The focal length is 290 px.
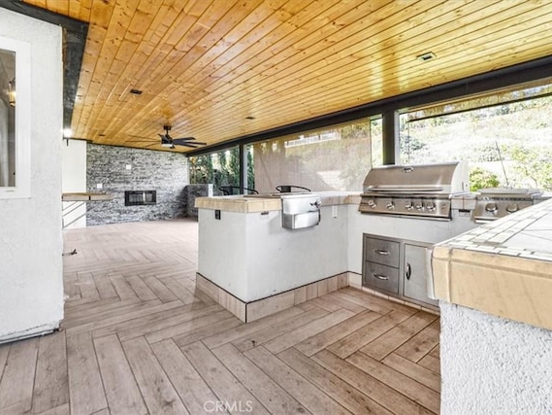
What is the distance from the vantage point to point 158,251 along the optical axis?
4.84 m

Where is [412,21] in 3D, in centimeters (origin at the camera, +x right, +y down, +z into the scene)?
(99, -135, 216)

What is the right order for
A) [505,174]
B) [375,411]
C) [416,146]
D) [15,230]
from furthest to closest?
[416,146] → [505,174] → [15,230] → [375,411]

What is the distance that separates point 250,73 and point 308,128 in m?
2.24

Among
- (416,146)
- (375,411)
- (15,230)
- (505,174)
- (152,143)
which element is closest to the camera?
(375,411)

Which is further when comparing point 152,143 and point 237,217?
point 152,143

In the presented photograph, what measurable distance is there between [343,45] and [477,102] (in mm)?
1873

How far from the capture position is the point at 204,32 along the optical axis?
233cm

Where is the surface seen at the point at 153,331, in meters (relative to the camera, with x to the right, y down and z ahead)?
(-0.91, 0.92, 2.16)

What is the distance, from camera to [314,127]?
16.7ft

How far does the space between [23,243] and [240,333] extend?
165 centimetres

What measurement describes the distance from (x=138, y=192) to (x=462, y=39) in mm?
8822

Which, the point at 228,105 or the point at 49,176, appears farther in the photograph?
the point at 228,105

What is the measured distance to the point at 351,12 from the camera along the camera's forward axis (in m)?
2.06

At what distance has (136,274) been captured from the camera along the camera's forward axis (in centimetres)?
356

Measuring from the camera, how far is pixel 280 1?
1955 millimetres

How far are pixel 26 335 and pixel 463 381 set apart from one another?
265 cm

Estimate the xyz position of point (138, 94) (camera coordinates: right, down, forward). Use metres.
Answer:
(-1.84, -1.50, 3.85)

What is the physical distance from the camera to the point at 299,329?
221 centimetres

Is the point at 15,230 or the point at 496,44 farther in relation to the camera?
the point at 496,44

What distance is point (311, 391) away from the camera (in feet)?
5.13

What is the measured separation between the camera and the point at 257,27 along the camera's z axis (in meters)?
2.26

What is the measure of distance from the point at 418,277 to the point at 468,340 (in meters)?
2.44
